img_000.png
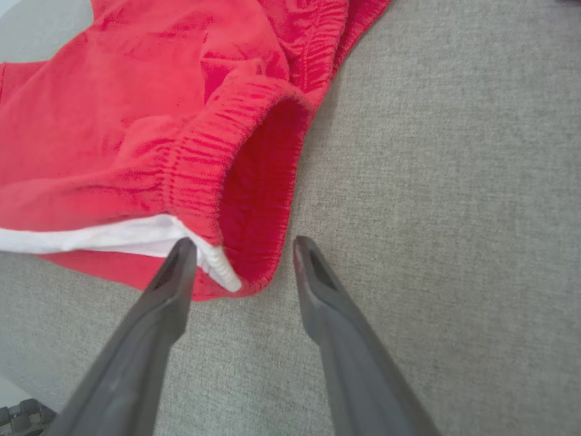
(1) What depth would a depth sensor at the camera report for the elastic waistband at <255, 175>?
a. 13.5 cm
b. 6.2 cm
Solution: a
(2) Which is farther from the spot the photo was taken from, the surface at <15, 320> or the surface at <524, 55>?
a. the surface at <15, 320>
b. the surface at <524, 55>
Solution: a
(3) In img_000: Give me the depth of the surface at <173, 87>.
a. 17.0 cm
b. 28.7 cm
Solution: a
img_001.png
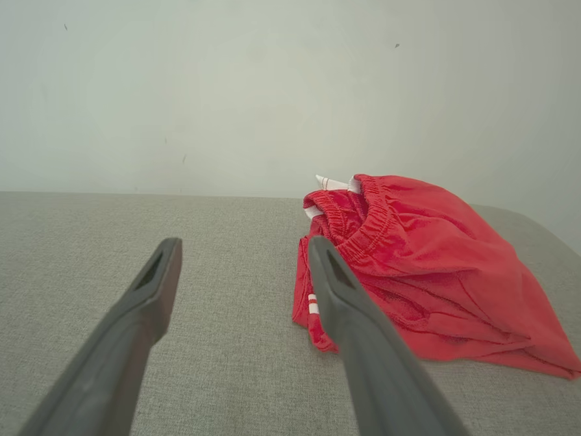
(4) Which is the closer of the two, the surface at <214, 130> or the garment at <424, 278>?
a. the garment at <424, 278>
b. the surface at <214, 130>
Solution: a
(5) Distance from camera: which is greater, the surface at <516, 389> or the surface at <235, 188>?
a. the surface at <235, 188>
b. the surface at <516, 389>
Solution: a
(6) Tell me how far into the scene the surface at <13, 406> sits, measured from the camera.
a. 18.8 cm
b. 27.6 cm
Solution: a
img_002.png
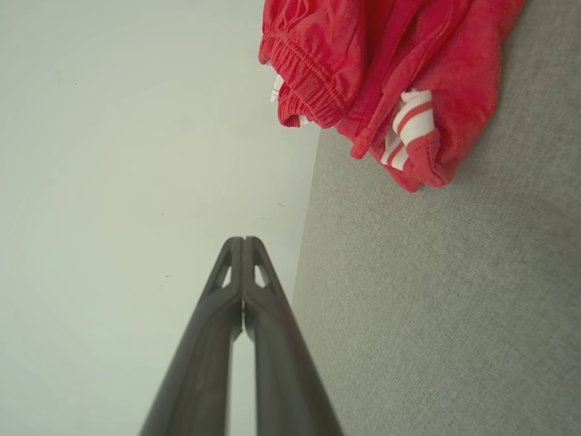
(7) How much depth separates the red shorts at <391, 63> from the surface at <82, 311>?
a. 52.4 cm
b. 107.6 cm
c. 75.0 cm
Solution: a
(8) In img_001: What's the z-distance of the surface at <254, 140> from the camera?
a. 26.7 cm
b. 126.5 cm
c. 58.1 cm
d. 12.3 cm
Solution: c
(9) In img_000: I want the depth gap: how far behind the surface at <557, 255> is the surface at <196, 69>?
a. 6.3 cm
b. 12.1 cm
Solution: a
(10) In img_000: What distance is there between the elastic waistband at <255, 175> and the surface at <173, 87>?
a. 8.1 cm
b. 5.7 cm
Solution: a
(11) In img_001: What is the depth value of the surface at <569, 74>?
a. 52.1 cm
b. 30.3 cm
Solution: a
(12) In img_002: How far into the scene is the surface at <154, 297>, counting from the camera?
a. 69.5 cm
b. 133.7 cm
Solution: a
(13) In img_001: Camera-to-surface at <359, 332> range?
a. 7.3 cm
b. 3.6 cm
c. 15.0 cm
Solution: a
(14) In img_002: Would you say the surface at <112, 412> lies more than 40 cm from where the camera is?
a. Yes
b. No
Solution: a
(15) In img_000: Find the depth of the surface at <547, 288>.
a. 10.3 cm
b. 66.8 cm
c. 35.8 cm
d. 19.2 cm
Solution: a
